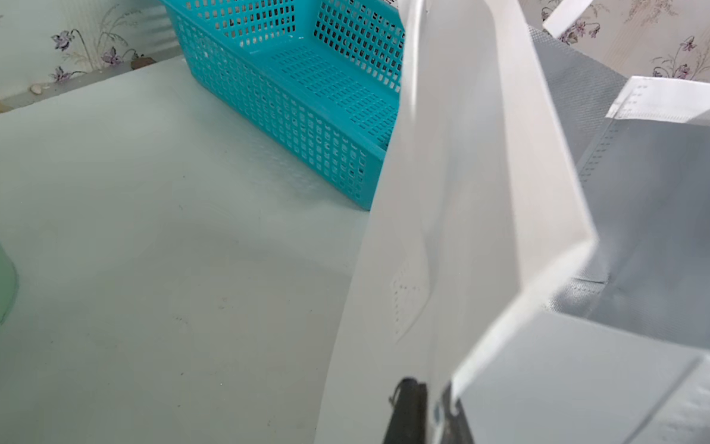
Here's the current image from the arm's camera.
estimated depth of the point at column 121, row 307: 34.0 centimetres
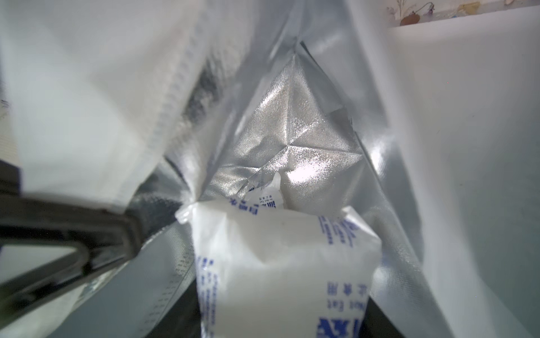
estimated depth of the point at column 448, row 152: 22.5 centimetres
